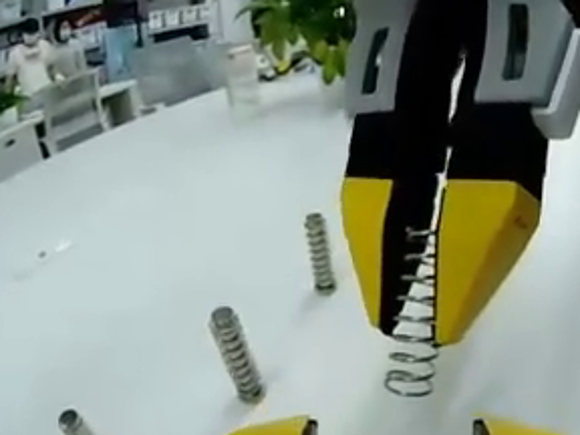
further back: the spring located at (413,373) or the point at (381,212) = spring located at (413,373)
